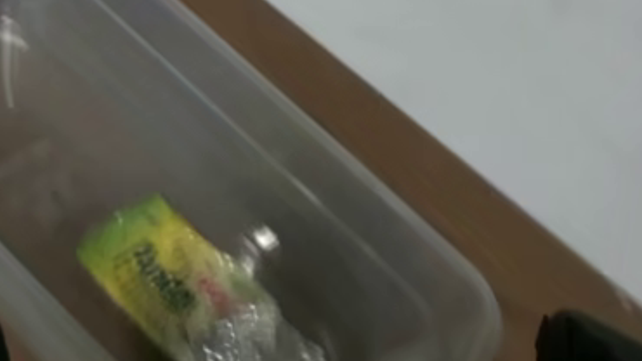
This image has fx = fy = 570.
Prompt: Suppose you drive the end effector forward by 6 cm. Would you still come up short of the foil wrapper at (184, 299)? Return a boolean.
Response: True

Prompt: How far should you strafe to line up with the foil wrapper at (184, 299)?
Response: 4.2 cm to the left.

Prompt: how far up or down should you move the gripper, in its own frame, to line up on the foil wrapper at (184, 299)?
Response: 11.0 cm down.

